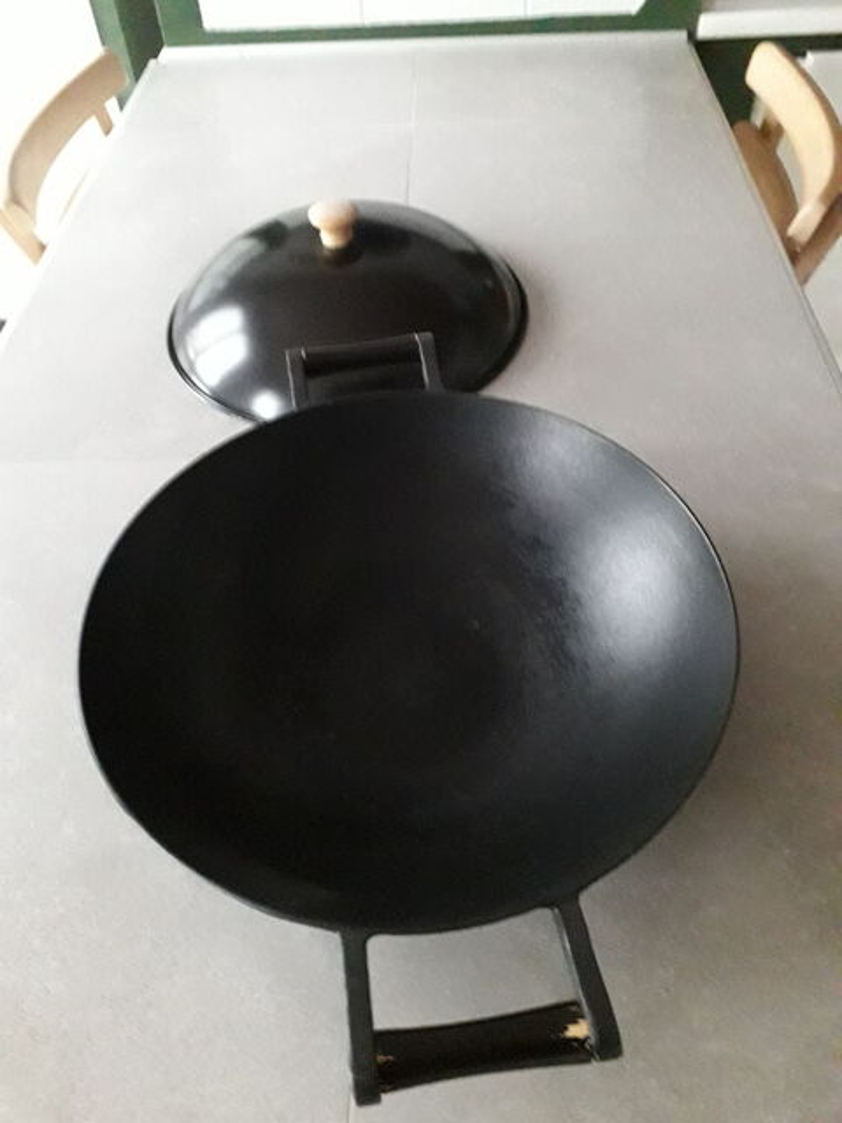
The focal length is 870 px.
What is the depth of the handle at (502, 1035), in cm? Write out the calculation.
Opposite edges: (346, 1021), (601, 974)
Physical span ≈ 10.7 cm
Span in the image = √((601 − 346)² + (1021 − 974)²) = 259 px
Distance = focal length × physical span ÷ span in the image = 870 × 10.7 ÷ 259 = 35.9 cm
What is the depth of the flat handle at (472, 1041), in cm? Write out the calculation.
Opposite edges: (346, 1020), (605, 982)
Physical span ≈ 10.8 cm
Span in the image = √((605 − 346)² + (1020 − 982)²) = 262 px
Distance = focal length × physical span ÷ span in the image = 870 × 10.8 ÷ 262 = 35.9 cm
